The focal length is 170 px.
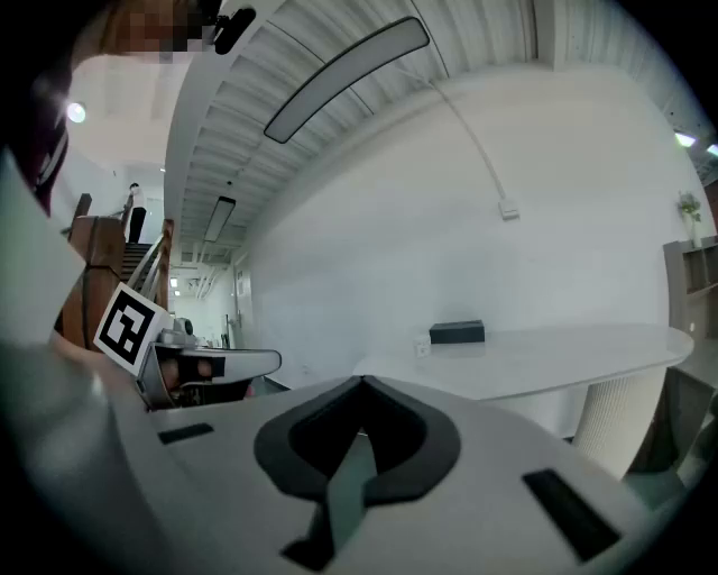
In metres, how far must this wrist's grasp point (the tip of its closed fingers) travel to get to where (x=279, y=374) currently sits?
2.276

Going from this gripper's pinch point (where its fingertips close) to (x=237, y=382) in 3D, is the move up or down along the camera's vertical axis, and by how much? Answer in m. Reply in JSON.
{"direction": "down", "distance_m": 0.037}

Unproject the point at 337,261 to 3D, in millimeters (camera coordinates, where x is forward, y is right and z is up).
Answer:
(1276, -196, 237)

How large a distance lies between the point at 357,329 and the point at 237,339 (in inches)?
118.54

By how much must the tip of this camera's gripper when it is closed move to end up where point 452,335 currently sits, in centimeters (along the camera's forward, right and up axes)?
(58.2, 40.5, -13.8)

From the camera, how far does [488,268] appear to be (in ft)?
2.348

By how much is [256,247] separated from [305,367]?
6.054 feet

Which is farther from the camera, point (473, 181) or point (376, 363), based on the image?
point (473, 181)

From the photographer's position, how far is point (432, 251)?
0.874 metres

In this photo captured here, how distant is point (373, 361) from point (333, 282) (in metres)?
0.771

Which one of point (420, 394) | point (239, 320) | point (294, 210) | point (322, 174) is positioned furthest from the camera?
point (239, 320)

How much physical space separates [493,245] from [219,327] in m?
5.000

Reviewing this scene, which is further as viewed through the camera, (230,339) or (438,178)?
(230,339)

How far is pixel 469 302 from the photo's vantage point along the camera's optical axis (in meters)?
0.773

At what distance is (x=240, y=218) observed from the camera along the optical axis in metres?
2.216

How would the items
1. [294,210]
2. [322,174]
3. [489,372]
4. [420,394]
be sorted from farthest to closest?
[294,210] > [322,174] > [489,372] > [420,394]

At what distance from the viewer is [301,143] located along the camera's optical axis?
1292mm

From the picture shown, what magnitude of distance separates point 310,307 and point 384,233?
0.899m

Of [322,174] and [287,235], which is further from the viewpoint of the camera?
[287,235]

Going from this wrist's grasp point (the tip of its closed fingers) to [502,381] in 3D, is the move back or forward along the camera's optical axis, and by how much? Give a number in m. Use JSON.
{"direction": "forward", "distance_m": 0.205}

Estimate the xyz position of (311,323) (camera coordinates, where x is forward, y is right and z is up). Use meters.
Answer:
(1.467, -0.461, -0.286)

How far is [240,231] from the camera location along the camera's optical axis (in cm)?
255.7

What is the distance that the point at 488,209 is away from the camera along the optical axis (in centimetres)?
69.3

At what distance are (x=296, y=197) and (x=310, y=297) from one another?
3.628 ft

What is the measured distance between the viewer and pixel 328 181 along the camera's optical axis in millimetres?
1342

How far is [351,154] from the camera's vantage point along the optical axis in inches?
46.75

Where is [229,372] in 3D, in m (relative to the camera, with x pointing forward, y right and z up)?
(0.125, -0.124, -0.074)
